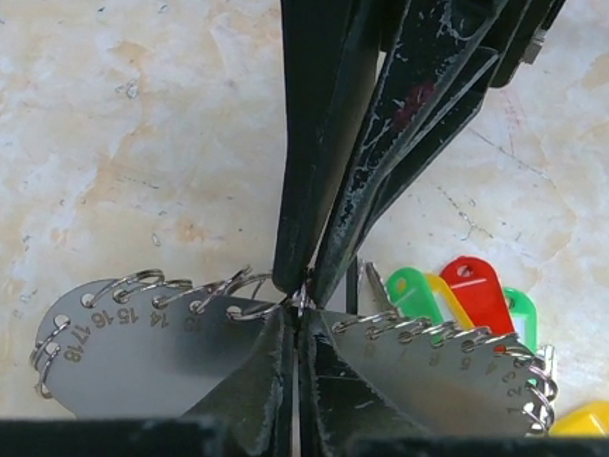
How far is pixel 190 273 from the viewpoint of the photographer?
0.745ft

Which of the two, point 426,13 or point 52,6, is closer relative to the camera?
point 426,13

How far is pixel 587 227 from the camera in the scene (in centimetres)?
23.3

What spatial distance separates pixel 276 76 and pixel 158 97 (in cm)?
5.9

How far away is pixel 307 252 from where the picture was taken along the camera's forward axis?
0.14 meters

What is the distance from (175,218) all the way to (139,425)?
0.21m

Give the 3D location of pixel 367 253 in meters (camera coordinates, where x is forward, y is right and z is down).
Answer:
(0.229, 0.026, 0.011)

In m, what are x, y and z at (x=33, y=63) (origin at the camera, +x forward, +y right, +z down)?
(0.285, -0.141, -0.085)

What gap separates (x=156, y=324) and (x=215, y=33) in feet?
0.63

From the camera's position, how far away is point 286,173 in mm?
128

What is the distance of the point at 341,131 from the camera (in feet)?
0.40

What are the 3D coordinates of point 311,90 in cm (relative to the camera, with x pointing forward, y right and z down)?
(11.7, 0.1, -2.9)

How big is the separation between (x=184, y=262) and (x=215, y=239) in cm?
1.6

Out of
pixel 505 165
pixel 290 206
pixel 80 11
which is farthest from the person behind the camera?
pixel 80 11

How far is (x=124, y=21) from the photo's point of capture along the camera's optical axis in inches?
11.69

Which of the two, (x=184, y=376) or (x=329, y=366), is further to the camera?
(x=184, y=376)

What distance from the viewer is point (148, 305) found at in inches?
5.85

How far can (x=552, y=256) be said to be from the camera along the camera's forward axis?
227 mm

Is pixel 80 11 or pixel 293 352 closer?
pixel 293 352

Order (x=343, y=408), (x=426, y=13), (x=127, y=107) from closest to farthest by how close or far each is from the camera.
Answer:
(x=343, y=408) < (x=426, y=13) < (x=127, y=107)

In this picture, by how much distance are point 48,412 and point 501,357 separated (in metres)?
0.16

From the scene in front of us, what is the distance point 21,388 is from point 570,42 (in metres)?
0.30

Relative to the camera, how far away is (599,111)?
261mm
